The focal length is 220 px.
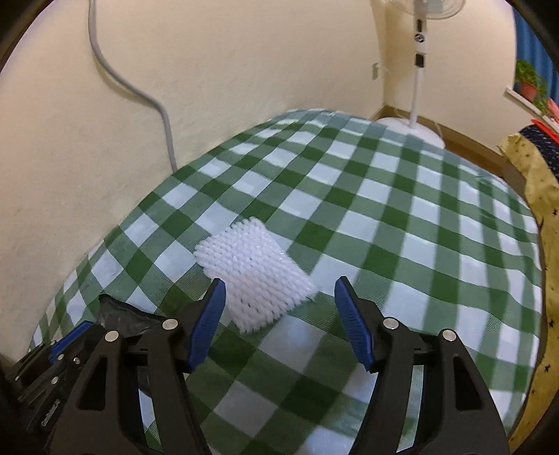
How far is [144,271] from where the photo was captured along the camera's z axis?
0.547 feet

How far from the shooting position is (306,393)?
3.99 inches

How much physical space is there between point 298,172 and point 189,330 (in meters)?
0.204

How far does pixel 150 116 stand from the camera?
19.7 centimetres

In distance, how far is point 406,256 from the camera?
0.154 metres

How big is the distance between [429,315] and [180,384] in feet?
0.500

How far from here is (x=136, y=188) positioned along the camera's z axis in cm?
22.5

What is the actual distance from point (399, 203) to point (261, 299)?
0.533ft

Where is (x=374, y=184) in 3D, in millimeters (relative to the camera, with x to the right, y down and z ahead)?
(104, -49, 215)

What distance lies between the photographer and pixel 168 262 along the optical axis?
0.172 metres

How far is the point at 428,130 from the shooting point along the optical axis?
0.856m

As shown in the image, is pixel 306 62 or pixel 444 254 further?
pixel 306 62

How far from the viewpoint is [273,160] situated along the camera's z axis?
25.3cm

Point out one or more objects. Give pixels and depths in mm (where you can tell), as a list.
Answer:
- cloth (402, 217): 182 mm
- grey cable (164, 112)
- white foam net sleeve (255, 273)

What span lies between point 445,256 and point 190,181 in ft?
0.904

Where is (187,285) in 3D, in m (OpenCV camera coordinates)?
(-0.073, 0.045, 0.158)

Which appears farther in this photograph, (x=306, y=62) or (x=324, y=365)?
(x=306, y=62)
